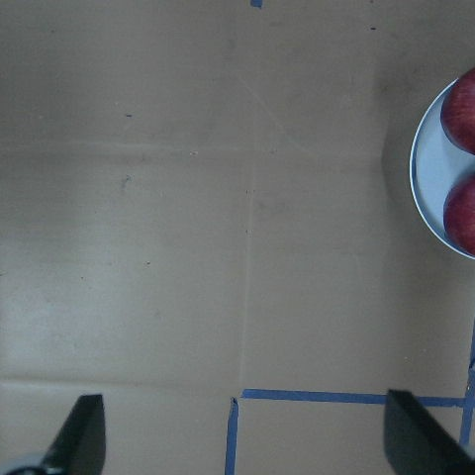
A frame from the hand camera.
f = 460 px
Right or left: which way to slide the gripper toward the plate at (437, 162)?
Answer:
Right.
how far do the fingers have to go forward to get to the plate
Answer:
0.281 m.
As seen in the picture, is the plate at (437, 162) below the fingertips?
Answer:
No.
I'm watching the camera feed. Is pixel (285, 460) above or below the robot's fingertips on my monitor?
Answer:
Below.
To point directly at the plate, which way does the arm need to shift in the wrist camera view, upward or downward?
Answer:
Up.
